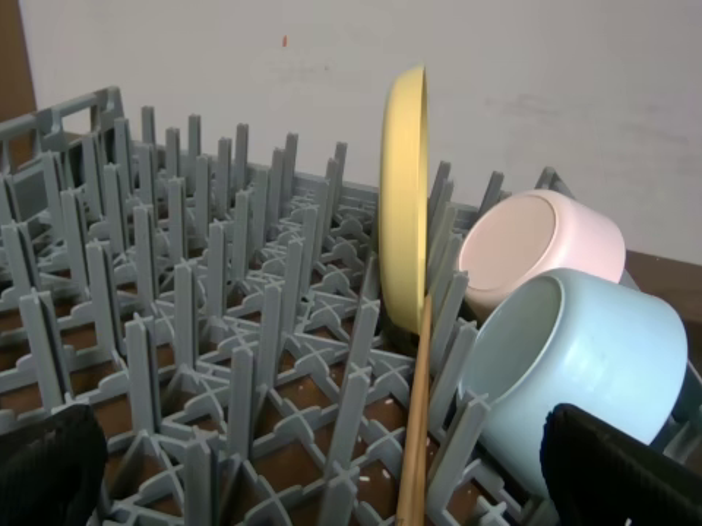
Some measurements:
Your fingertips get to the wooden chopstick located at (411,496) if you move the hand 45 mm right, 124 mm down and 81 mm forward.
Compared with the jaws, the cup located at (581,342) is off to the right.
The cup located at (581,342) lies ahead of the gripper tips, along the gripper axis, by 98 mm.
